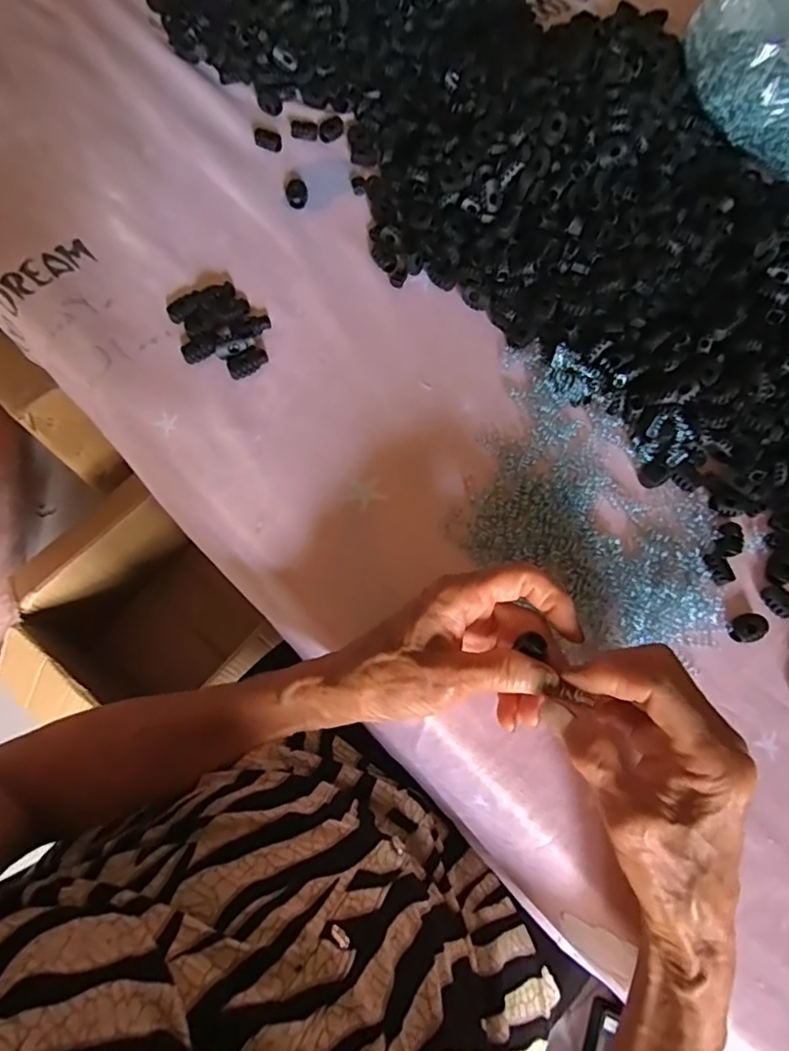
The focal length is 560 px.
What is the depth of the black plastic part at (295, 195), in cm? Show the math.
Endpoints: (296, 176), (296, 209)
True size: about 2.7 cm
Size in pixels = 209 - 176 = 33 px
Depth = focal length * true size / size in pixels = 560 * 2.7 / 33 = 45.8 cm
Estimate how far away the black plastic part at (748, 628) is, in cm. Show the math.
Endpoints: (728, 628), (769, 628)
True size: about 2.6 cm
Size in pixels = 769 - 728 = 41 px
Depth = focal length * true size / size in pixels = 560 * 2.6 / 41 = 35.5 cm
